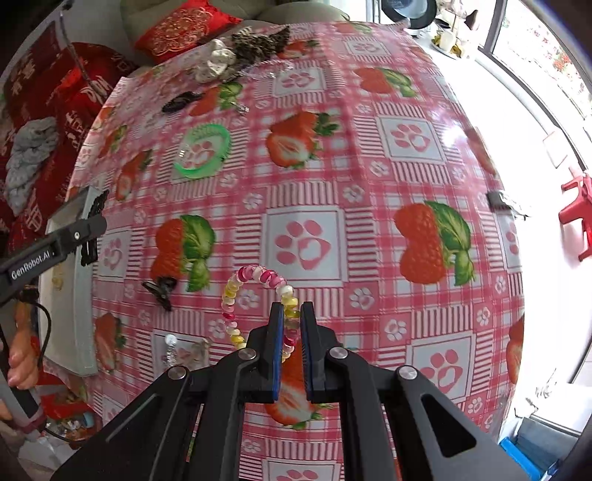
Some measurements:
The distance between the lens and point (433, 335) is 0.161m.
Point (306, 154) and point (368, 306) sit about 0.159m from each other.
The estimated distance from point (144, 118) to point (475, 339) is 0.583m.
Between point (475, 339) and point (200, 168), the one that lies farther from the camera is point (200, 168).
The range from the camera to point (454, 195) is 0.184m.
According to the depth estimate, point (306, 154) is 0.220m from the camera.
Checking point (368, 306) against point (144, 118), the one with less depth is point (368, 306).
